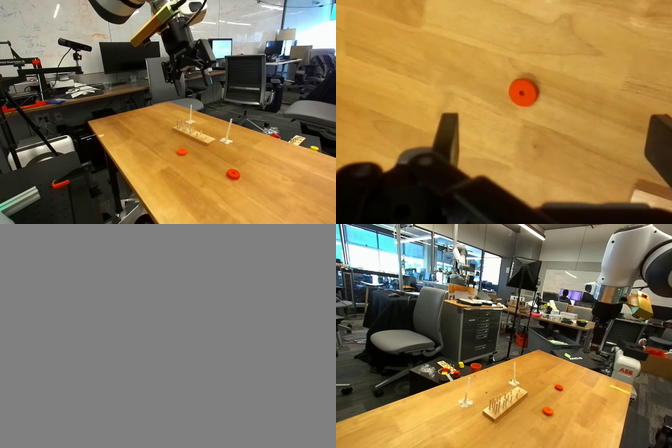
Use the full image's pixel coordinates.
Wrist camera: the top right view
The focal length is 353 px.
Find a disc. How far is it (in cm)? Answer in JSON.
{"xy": [524, 92], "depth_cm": 44.3}
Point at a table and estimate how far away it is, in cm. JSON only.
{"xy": [576, 45], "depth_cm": 41.1}
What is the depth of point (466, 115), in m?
0.498
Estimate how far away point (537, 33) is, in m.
0.424
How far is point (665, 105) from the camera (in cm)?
39.4
